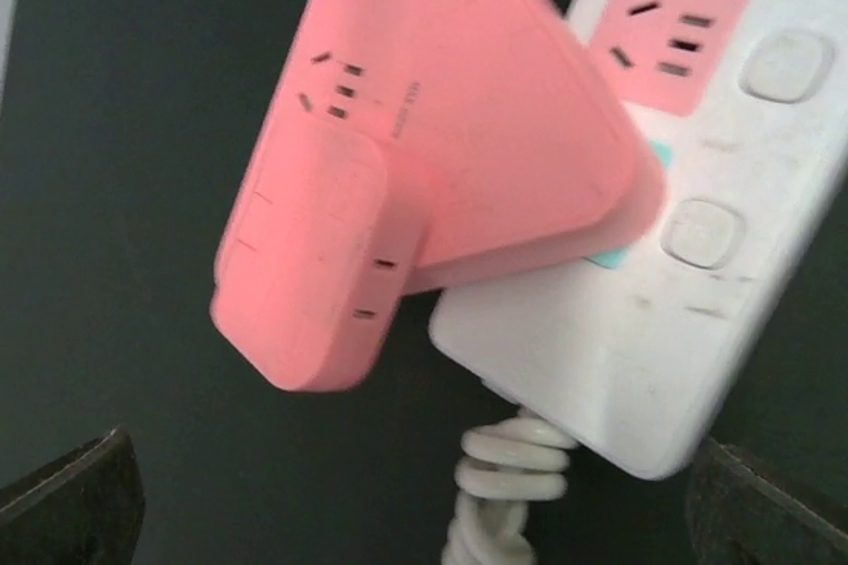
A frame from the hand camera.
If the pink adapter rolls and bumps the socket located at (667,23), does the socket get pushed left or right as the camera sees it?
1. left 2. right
2
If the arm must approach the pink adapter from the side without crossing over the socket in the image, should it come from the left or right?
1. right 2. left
2
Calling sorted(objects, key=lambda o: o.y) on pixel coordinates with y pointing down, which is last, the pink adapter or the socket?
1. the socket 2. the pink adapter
2
